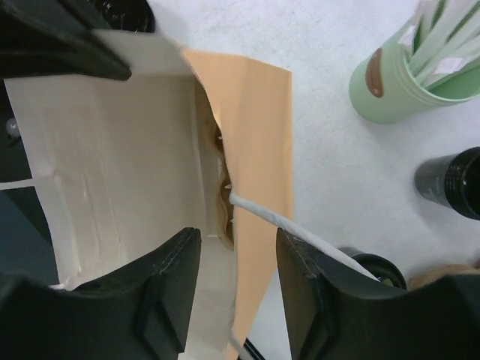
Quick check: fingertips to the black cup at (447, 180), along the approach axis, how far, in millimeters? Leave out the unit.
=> 141
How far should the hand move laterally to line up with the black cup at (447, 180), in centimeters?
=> 25.1 right
